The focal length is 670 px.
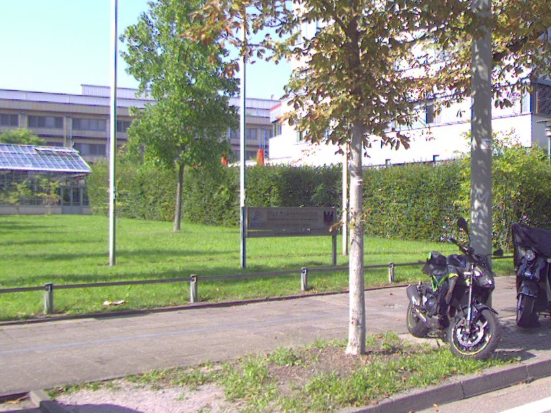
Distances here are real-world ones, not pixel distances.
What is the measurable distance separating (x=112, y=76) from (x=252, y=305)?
24.8 ft

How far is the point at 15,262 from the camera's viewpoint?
50.7 ft

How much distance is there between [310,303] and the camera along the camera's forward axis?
33.9ft

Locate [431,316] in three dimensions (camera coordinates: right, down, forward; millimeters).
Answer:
(1743, 1183, 7306)

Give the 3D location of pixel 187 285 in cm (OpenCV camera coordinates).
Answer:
(-141, 123, 1087)

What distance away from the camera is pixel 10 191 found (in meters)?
46.5

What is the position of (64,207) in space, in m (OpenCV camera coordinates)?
(-18.43, 0.10, 60.53)

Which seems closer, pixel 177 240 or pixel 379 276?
pixel 379 276

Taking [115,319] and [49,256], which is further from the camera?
[49,256]

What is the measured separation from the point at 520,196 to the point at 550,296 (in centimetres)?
1134

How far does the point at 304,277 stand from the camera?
11.5 meters

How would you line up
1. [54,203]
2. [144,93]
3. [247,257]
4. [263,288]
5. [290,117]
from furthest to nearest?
[54,203], [144,93], [247,257], [263,288], [290,117]

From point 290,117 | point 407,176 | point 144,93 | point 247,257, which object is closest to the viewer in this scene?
point 290,117

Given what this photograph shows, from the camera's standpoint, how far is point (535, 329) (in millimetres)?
8258

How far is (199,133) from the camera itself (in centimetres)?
2854

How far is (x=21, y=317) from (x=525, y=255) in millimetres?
6563

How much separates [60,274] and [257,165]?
22634 millimetres

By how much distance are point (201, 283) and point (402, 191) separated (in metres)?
16.4

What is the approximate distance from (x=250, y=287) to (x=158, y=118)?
16904mm

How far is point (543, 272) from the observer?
27.4ft

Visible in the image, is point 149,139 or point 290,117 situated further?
point 149,139

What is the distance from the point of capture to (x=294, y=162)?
33224 millimetres

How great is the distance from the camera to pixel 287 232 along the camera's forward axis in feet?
50.6
